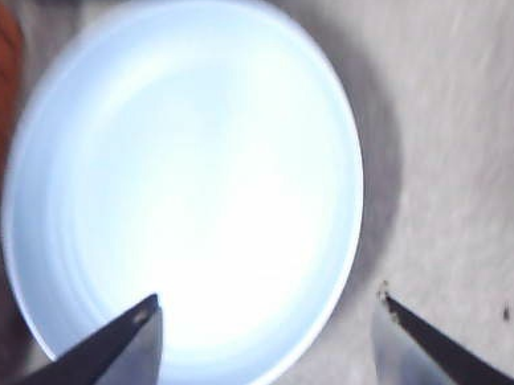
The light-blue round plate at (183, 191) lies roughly 0.197 m from the fingertips.
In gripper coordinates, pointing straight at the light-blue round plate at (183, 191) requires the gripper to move down.
